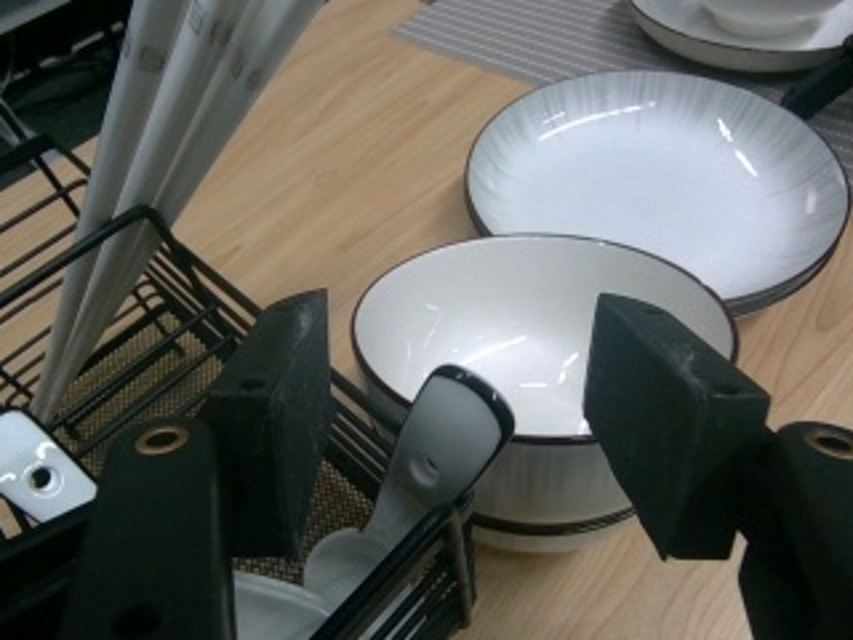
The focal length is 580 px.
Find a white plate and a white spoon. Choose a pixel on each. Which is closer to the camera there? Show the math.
White plate: at (654, 161), depth: about 33.3 cm
White spoon: at (457, 430), depth: about 10.0 cm
Compare the depths: 10.0 < 33.3
Closer: white spoon
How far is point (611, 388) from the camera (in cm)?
9.5
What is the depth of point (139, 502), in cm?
6.0
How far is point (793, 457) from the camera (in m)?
0.066
